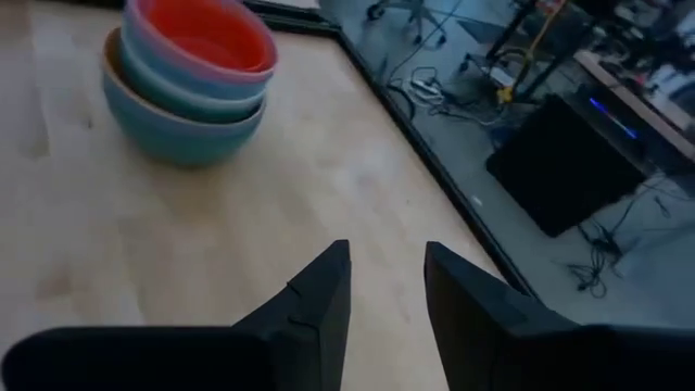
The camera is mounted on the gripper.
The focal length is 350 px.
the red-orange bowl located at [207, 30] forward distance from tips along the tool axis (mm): 352
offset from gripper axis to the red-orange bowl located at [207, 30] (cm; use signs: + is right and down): -18, -9
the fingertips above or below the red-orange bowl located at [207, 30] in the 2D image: below
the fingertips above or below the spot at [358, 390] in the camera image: above
